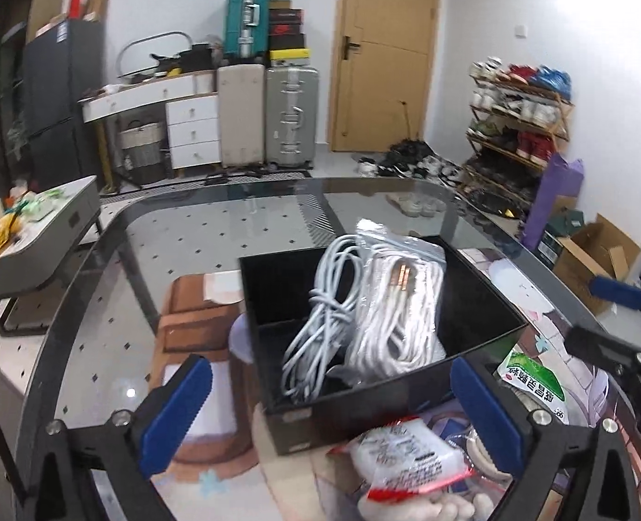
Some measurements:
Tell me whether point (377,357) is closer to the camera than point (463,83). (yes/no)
yes

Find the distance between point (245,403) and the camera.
about 182 millimeters

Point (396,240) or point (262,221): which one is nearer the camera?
point (396,240)

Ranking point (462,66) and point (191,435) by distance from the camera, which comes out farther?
point (462,66)

